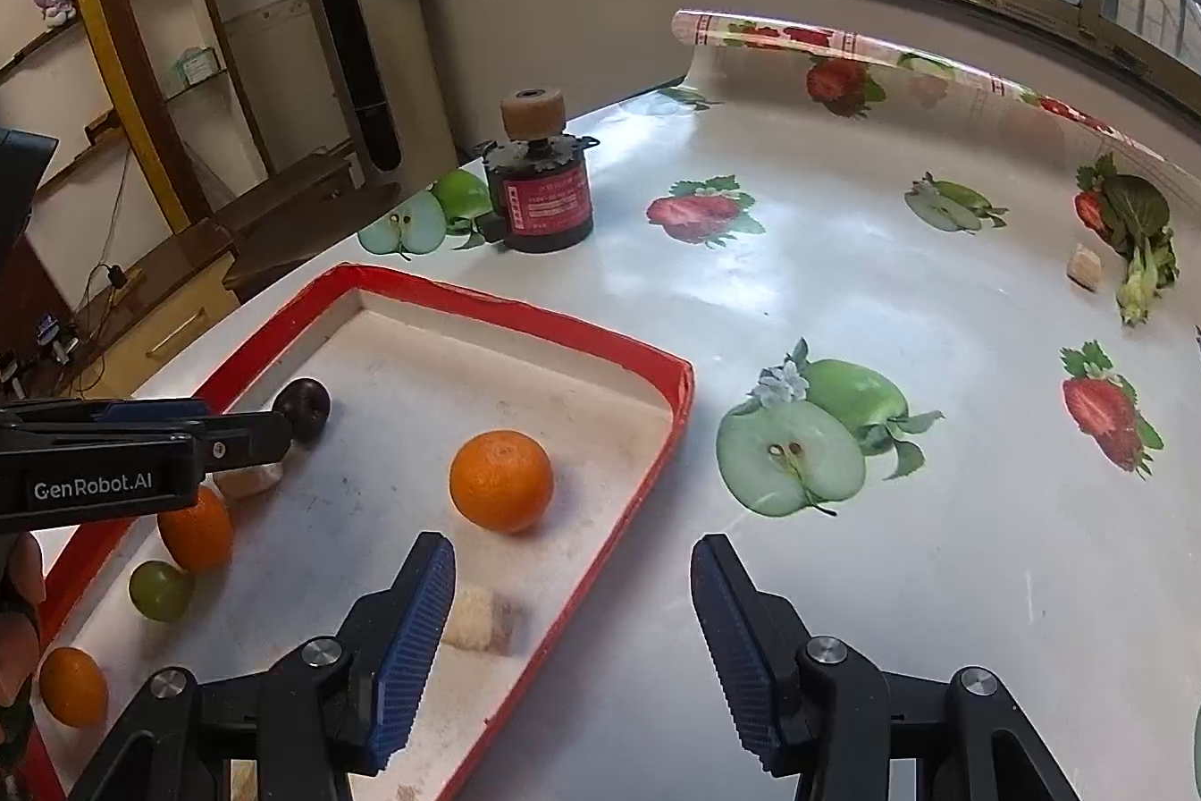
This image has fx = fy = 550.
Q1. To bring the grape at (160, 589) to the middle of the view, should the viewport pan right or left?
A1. left

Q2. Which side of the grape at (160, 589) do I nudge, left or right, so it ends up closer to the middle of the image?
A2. left

